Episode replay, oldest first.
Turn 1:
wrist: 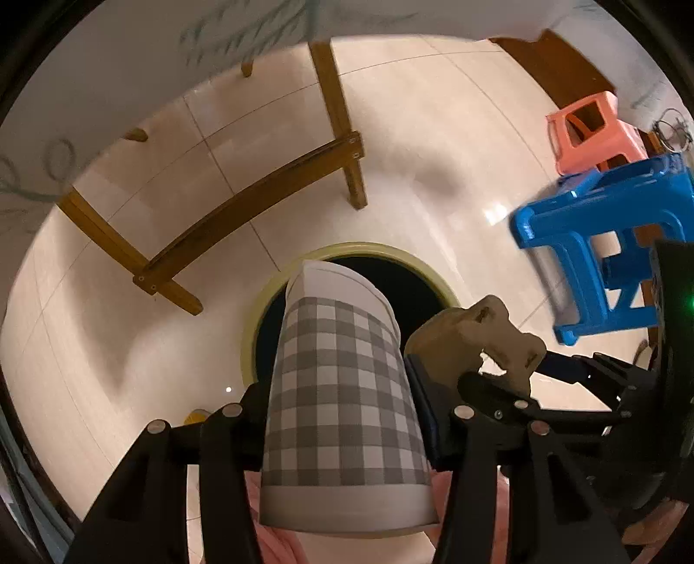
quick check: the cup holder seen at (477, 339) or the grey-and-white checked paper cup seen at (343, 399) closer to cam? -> The grey-and-white checked paper cup.
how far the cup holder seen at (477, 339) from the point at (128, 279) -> Around 66.0 centimetres.
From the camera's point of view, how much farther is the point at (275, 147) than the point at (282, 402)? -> Around 42.9 centimetres.
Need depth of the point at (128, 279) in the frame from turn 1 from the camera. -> Around 46.3 centimetres.
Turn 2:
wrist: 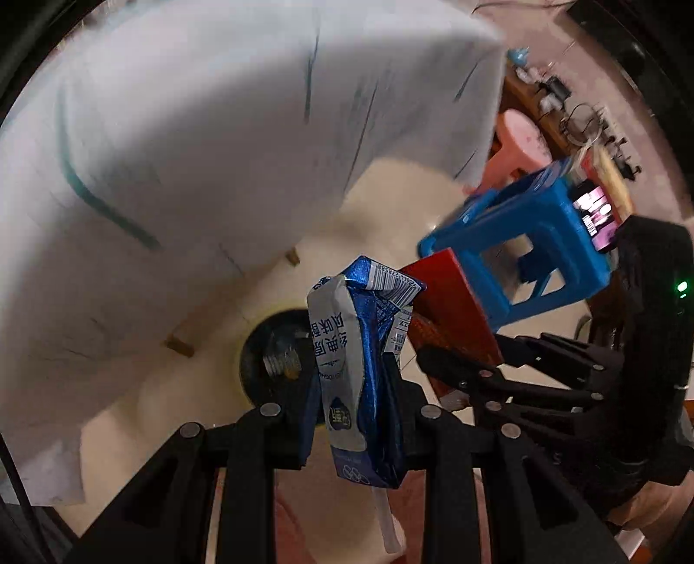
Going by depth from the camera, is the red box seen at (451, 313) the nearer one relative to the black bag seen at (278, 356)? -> Yes.
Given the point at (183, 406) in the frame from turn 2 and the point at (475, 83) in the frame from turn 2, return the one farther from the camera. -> The point at (183, 406) in the frame from turn 2.
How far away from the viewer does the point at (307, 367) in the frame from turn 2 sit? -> Around 9.9 centimetres.
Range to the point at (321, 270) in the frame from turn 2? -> Around 72.0 centimetres.
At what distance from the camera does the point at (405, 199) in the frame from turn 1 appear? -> Around 51.7 centimetres.
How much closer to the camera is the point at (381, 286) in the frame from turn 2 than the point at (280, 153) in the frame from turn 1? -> 39.4 centimetres.
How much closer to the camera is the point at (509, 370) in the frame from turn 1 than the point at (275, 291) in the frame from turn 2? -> 56.7 centimetres.
